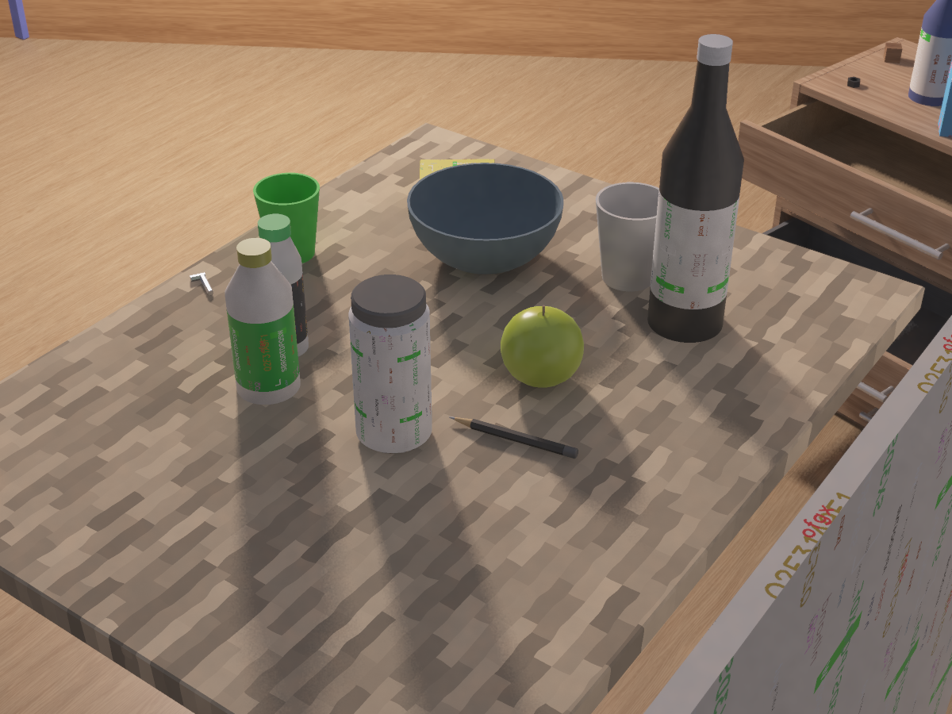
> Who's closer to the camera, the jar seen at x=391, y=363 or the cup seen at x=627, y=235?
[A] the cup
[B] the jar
B
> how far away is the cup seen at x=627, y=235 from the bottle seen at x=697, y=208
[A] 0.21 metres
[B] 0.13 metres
B
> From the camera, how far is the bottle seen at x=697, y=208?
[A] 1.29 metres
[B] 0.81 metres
A
